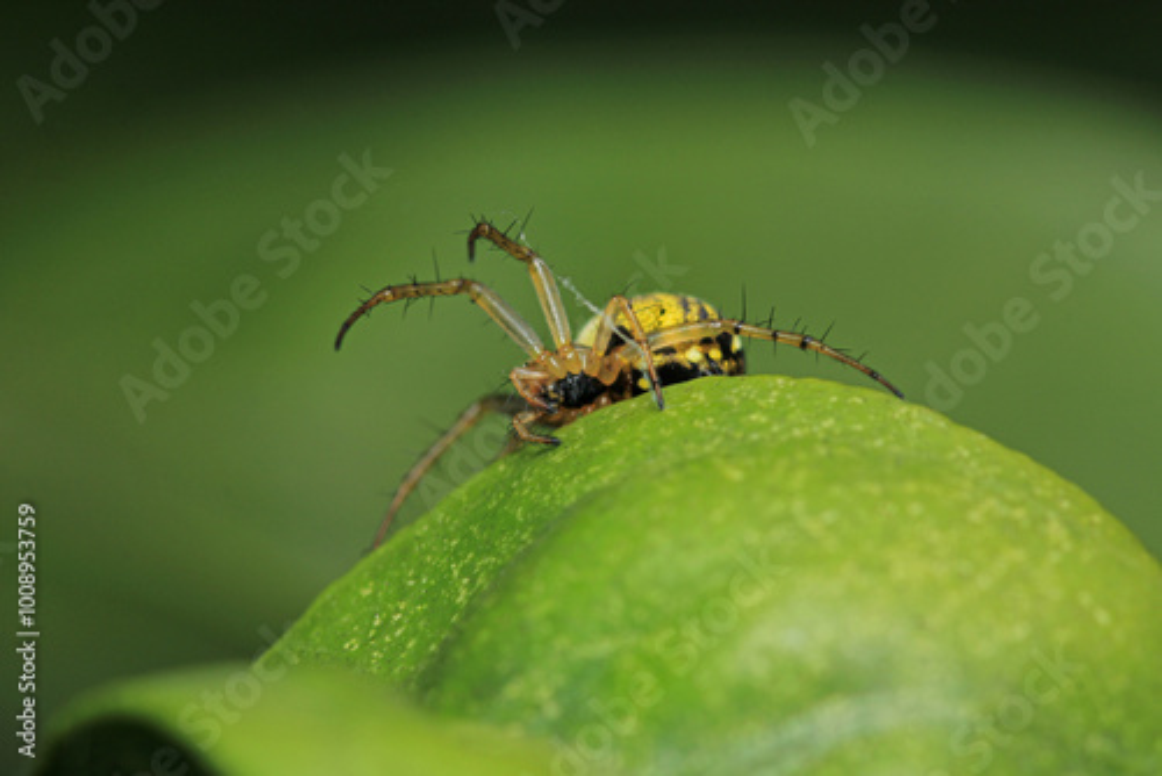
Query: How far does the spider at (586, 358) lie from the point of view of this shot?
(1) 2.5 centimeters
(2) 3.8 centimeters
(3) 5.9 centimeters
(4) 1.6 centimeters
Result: (3)
